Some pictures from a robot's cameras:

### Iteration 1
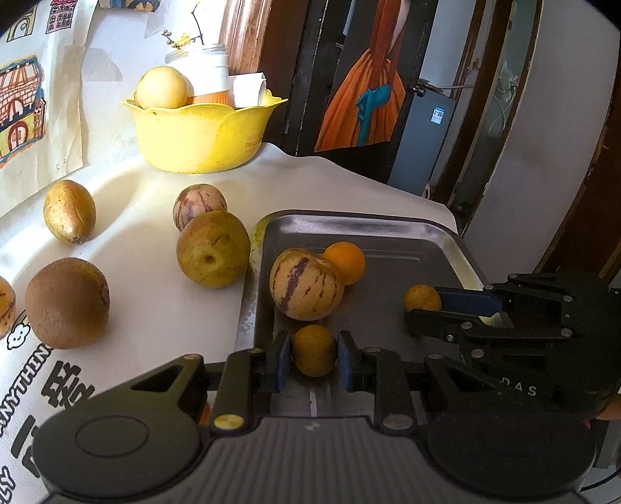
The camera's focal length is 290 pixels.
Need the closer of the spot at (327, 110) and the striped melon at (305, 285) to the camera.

The striped melon at (305, 285)

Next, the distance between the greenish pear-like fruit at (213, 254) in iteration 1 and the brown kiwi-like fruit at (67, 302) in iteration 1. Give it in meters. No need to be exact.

Approx. 0.09 m


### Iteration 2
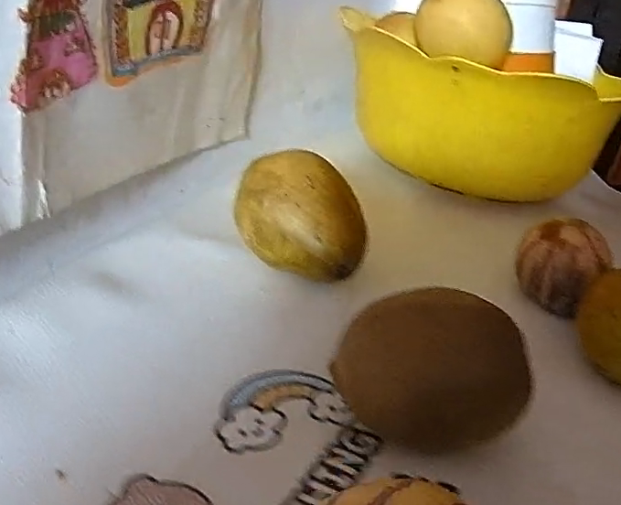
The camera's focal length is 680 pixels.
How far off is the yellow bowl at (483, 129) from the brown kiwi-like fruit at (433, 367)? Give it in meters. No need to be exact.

Approx. 0.23 m

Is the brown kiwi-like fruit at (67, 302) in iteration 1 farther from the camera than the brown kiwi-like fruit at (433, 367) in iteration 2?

No

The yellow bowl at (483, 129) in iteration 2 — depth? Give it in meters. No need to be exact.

Approx. 0.39 m


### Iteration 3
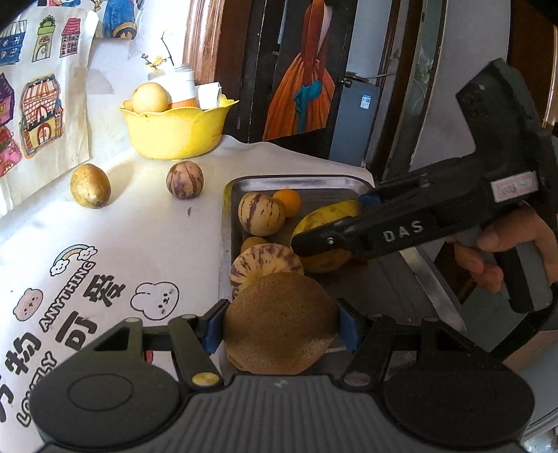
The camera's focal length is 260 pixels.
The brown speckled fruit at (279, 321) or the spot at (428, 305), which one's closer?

The brown speckled fruit at (279, 321)

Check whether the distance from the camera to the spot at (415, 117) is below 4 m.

Yes

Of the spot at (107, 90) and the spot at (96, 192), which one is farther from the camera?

The spot at (107, 90)

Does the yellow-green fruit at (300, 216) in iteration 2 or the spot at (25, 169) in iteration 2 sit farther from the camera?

The yellow-green fruit at (300, 216) in iteration 2

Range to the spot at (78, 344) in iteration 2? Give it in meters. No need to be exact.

Approx. 0.24 m

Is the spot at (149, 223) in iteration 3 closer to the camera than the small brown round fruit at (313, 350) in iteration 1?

No

